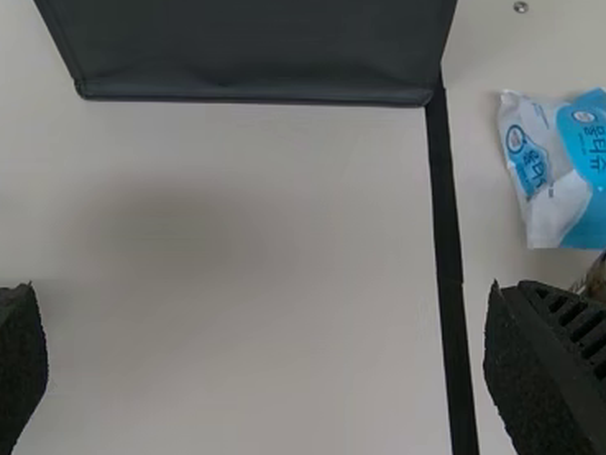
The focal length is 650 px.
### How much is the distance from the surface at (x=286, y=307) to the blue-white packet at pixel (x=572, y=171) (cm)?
21.9cm.

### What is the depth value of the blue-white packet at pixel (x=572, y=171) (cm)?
43.9cm.

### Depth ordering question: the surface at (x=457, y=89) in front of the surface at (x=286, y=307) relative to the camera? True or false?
False.

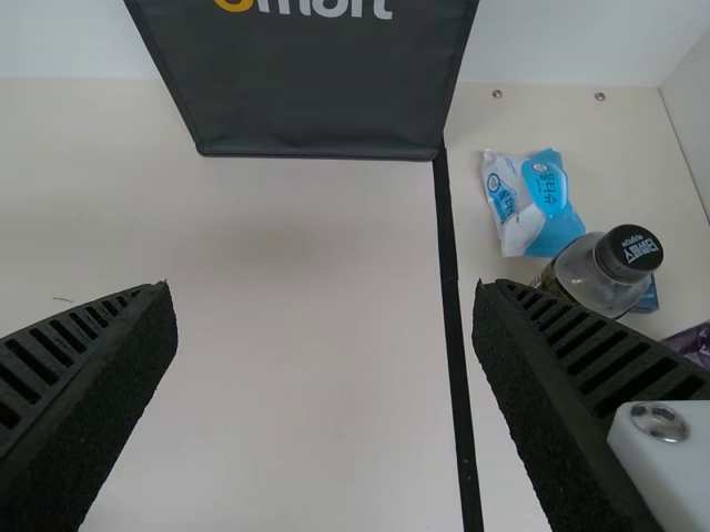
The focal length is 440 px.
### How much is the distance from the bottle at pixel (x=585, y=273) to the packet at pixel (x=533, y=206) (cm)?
12.3cm.

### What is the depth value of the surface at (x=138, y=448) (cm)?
39.9cm.

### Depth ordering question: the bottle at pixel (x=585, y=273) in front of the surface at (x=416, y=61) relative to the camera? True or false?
True.

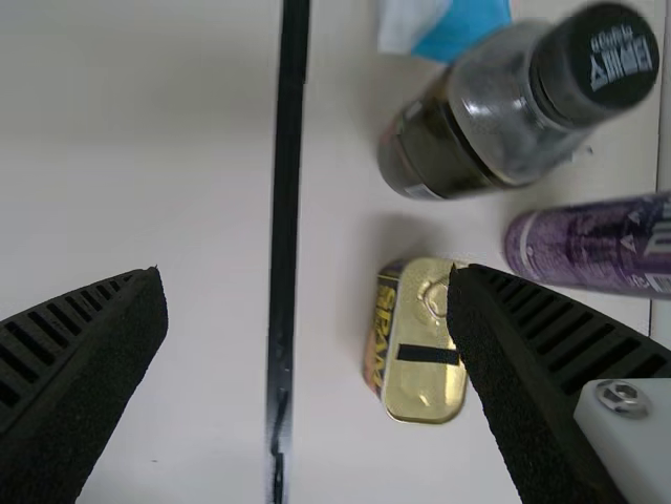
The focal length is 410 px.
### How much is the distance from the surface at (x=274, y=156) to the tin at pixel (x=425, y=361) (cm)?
16.4cm.

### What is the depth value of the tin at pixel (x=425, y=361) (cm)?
25.0cm.

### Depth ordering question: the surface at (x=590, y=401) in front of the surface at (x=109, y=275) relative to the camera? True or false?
True.

